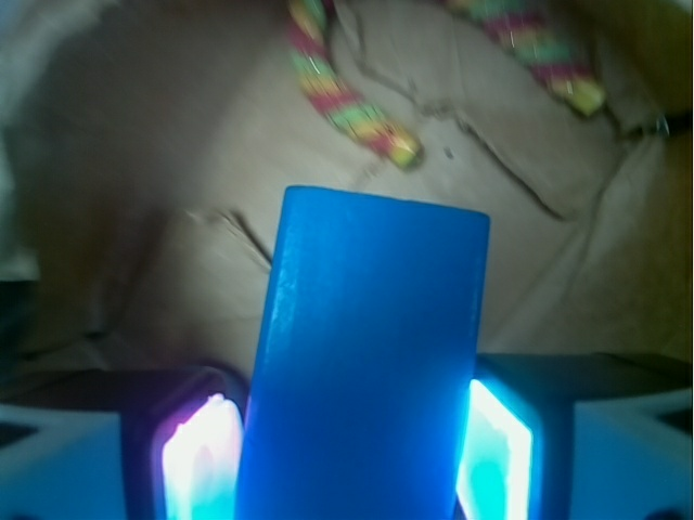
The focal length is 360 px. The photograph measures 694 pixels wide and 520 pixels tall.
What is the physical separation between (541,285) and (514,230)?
0.03 metres

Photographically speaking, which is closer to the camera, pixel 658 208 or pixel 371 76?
pixel 658 208

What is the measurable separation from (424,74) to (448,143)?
0.04 metres

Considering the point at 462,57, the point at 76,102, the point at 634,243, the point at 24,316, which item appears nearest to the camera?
the point at 24,316

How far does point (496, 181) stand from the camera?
0.543 feet

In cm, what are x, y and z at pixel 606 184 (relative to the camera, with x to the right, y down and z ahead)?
(12.7, -3.7, 15.5)

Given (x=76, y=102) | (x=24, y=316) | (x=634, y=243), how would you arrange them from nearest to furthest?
(x=24, y=316) → (x=76, y=102) → (x=634, y=243)

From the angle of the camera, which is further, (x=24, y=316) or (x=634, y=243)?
(x=634, y=243)

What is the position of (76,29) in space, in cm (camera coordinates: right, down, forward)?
(-7.4, -6.9, 9.5)

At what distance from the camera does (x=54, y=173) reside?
0.413 ft

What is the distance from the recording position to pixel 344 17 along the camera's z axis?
0.16 m

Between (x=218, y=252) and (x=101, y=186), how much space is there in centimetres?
6.1

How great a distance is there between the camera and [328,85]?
159 mm

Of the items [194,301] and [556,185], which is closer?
[556,185]

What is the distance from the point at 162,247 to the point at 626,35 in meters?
0.23

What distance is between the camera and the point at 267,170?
18.0cm

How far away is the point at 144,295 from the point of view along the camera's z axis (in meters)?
0.19

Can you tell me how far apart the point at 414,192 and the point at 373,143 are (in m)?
0.03

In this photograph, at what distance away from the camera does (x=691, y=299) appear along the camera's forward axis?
0.12 m

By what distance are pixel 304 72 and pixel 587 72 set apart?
0.13 m

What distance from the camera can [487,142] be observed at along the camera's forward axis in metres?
0.16

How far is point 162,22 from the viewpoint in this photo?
135 mm

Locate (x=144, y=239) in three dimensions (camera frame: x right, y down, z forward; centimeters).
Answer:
(-9.8, -1.3, 18.5)
